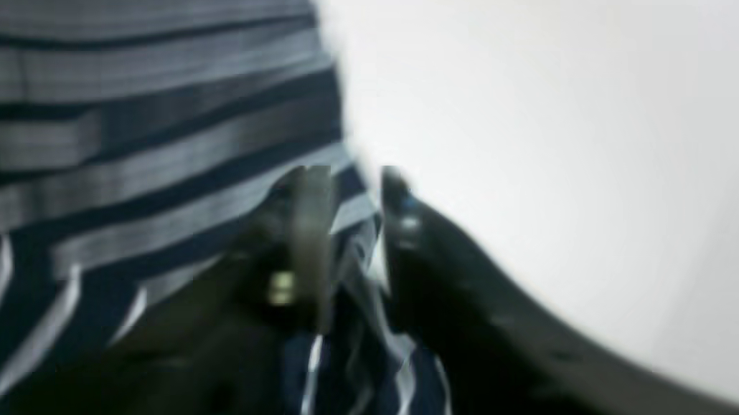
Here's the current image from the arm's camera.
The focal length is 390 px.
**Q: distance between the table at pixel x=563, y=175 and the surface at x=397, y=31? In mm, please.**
Somewhere around 128 millimetres.

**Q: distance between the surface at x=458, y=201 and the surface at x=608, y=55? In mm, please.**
Somewhere around 149 millimetres.

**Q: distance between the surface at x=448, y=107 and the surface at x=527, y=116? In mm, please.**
Somewhere around 52 millimetres.

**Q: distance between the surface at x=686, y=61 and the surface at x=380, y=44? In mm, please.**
Somewhere around 227 millimetres.

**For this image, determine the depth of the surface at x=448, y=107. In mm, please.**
That's 220 millimetres.

